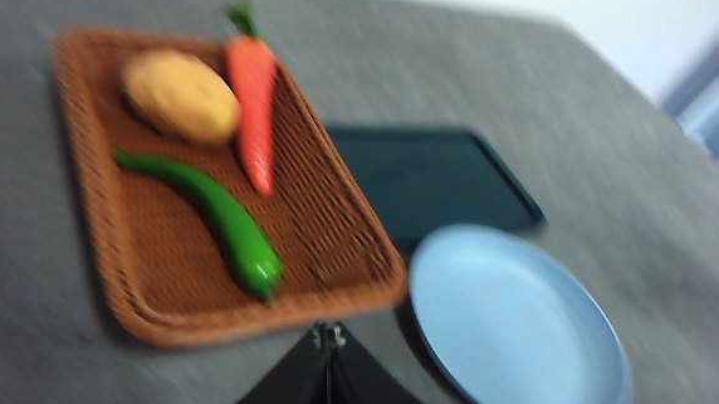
**Work out how far the brown wicker basket is from the camera's viewpoint. In mm, please. Tell me briefly.**
Seen from the camera, the brown wicker basket lies at a depth of 373 mm.

**Estimate depth: the green pepper. In mm, please. Tell me briefly.**
The range from the camera to the green pepper is 408 mm.

**I'd like to know the width of the yellow-tan potato. In mm, please. Tell me briefly.**
Edge to edge, the yellow-tan potato spans 95 mm.

**Camera distance of the carrot? In mm, please. Tell me briefly.**
From the lens, the carrot is about 474 mm away.

